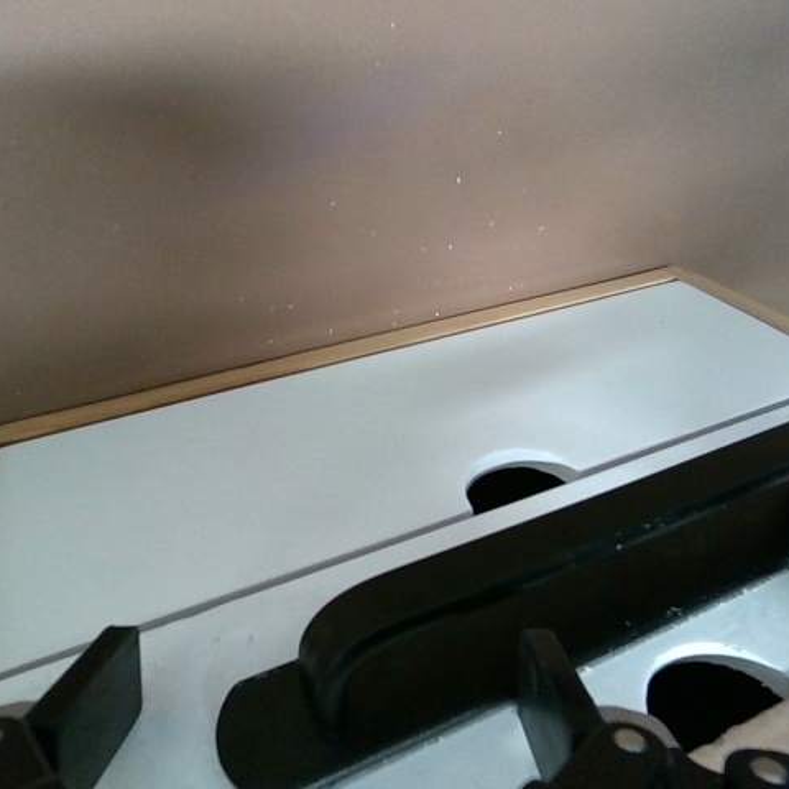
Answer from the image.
Operator: To point my fingers straight at the notch at (515,485), up or down in my image?
Robot: up
Operator: What left/right and up/down correction puts the handle at (577,559) dead ahead of the jaws?
Robot: right by 2.3 inches / up by 1.1 inches
Operator: Would the hand remain short of the notch at (515,485) following a 2.8 inches forward move along its axis?
Robot: no
Operator: Estimate the camera's range to the handle at (577,559).
Robot: 5.8 inches
Operator: How far is the notch at (515,485) laterally from where the fingertips are?
Robot: right by 2.3 inches
